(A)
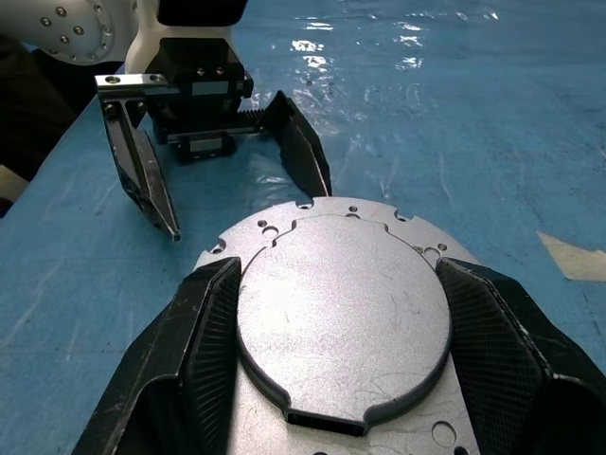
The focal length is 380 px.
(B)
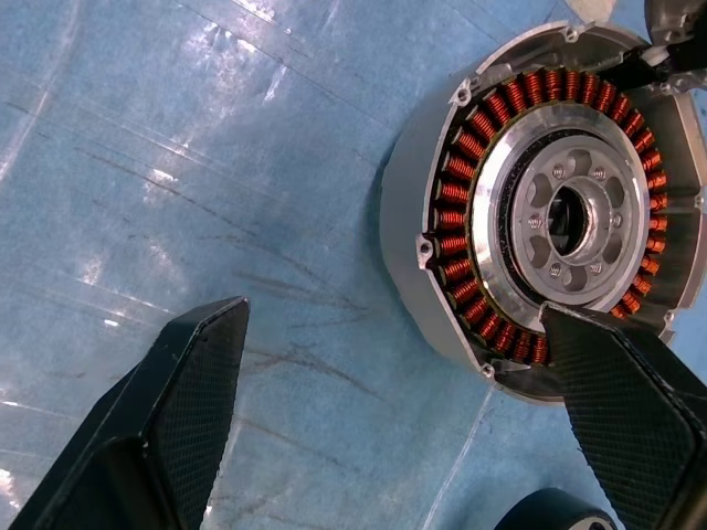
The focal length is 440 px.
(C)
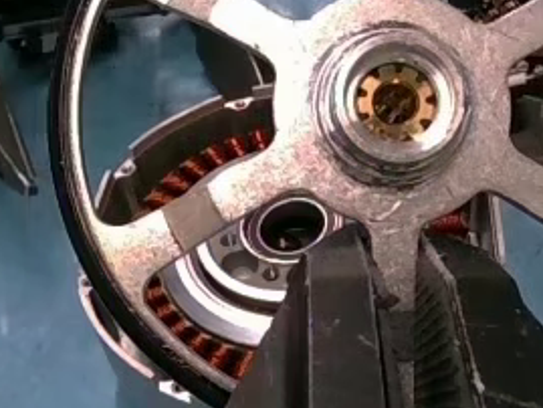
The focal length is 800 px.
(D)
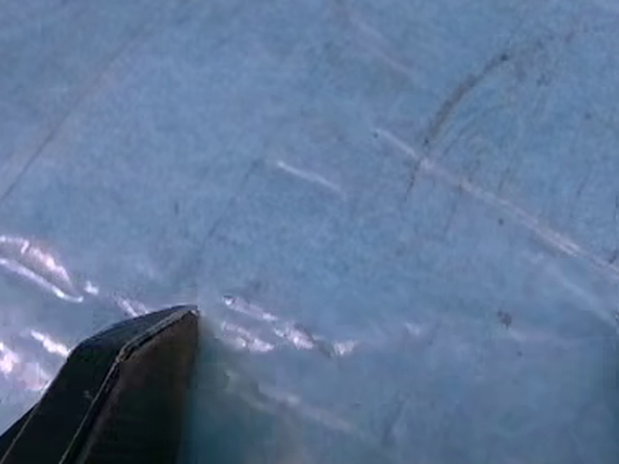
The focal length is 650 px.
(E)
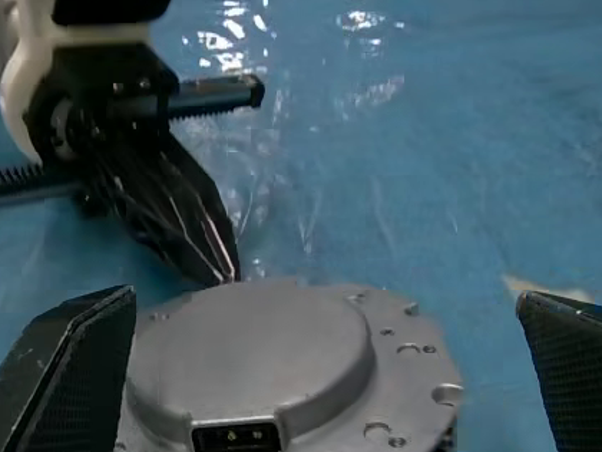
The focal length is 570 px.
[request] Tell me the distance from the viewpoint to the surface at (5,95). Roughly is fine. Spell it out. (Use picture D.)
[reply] Fourteen centimetres
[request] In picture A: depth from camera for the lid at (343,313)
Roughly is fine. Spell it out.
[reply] Nine centimetres
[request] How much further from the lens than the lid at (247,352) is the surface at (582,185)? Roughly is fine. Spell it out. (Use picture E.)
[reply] Fifteen centimetres
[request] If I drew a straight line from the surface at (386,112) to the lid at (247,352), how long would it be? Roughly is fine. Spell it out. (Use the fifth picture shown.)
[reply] Twenty-three centimetres
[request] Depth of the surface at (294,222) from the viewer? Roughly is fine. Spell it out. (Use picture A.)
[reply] Eleven centimetres
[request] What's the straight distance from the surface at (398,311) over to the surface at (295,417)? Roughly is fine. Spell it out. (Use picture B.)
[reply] Five centimetres
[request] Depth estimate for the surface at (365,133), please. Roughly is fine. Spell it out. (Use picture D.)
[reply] Thirteen centimetres
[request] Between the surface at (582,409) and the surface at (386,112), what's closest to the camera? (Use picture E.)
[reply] The surface at (582,409)
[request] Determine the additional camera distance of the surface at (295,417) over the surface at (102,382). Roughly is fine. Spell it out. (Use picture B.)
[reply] Two centimetres
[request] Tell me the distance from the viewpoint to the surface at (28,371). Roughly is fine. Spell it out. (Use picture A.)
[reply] Fourteen centimetres
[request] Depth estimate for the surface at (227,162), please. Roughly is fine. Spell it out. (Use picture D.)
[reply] Thirteen centimetres
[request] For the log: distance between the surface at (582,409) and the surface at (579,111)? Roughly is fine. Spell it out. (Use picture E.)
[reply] Twenty-seven centimetres
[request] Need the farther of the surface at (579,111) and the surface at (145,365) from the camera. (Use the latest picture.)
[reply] The surface at (579,111)
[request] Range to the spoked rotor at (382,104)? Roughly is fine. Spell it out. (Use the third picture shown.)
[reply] Nine centimetres
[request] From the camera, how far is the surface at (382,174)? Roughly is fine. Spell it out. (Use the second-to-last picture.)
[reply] Twelve centimetres
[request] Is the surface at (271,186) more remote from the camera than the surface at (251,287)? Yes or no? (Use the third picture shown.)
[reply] No
